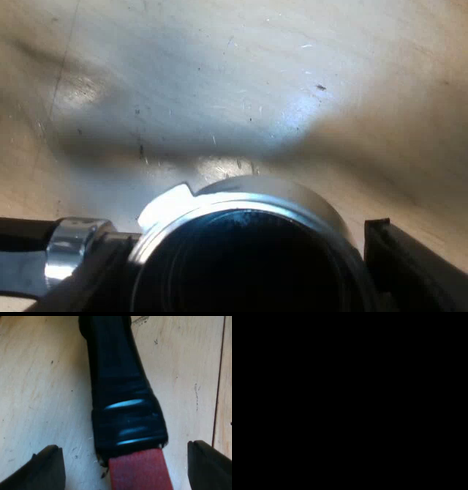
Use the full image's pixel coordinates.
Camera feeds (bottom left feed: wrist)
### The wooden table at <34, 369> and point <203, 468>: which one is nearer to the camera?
point <203, 468>

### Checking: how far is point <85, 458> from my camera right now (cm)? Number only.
20.7

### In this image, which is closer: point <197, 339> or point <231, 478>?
point <231, 478>

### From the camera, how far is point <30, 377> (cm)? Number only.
23.9

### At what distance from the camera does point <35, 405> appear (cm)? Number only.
22.7

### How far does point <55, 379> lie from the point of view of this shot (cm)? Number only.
23.8

